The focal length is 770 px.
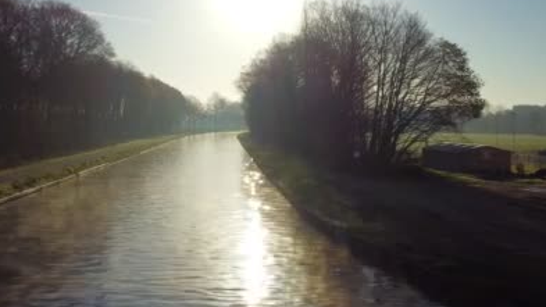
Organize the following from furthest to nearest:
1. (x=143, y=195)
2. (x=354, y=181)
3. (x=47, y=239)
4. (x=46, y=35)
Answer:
(x=46, y=35) → (x=354, y=181) → (x=143, y=195) → (x=47, y=239)

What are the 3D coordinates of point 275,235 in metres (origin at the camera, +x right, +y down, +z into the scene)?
(0.07, 2.21, 20.85)

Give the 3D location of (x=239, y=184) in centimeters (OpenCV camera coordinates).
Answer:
(-175, 161, 4059)

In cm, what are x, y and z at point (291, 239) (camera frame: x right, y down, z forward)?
(47, 224, 2013)

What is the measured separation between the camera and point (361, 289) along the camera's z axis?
13.8 meters

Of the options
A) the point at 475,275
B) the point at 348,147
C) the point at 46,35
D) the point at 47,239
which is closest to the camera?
the point at 475,275

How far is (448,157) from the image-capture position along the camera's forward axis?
67111mm

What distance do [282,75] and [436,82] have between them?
1989cm

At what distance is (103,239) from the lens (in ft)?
62.5

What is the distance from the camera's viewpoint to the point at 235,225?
2278 cm

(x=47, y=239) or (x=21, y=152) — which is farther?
(x=21, y=152)

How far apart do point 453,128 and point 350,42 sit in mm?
9449

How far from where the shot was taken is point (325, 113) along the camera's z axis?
54.8 metres

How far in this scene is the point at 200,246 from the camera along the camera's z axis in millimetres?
18393

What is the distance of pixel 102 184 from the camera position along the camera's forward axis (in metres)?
38.3

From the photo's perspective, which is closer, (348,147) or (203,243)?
(203,243)

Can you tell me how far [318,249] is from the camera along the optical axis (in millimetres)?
18605

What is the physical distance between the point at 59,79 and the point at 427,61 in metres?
38.7

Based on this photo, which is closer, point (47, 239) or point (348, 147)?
point (47, 239)

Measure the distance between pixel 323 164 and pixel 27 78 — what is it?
30834 mm

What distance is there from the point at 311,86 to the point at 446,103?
1056cm

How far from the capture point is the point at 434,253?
16899 mm

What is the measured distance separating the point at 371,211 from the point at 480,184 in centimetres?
2147
